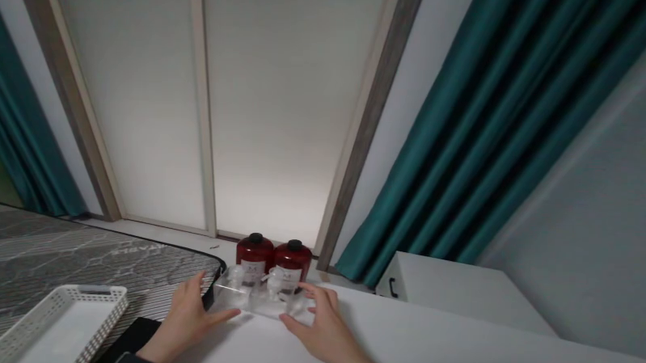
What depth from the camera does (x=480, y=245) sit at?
122.7 cm

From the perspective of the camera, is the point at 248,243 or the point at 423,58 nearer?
the point at 248,243

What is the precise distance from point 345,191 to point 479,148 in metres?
0.535

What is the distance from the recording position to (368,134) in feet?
3.874

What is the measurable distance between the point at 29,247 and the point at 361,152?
4.599ft

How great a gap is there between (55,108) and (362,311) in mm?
2087

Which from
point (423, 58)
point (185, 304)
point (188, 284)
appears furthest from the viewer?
point (423, 58)

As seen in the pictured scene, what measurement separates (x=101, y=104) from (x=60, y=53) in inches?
12.85

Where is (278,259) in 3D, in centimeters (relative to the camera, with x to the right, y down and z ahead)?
(-8.0, 19.3, 44.5)

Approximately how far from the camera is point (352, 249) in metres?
1.374

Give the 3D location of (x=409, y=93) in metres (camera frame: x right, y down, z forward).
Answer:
(0.282, -0.394, 1.044)

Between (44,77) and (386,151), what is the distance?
190.1 cm

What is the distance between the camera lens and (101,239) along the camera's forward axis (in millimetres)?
800

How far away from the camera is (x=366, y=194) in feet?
4.077

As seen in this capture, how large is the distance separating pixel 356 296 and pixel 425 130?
0.793m

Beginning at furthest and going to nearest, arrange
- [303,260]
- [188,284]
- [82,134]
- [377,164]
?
[82,134], [377,164], [303,260], [188,284]

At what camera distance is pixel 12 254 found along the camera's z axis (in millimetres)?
622

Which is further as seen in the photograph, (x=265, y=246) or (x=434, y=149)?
(x=434, y=149)

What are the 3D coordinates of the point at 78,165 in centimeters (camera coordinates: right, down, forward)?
(-173.6, -17.0, 151.9)

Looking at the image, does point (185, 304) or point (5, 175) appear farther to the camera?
point (5, 175)

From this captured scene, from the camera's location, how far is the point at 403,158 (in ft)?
3.581

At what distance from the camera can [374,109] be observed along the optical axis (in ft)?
3.737

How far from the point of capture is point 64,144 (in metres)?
1.445
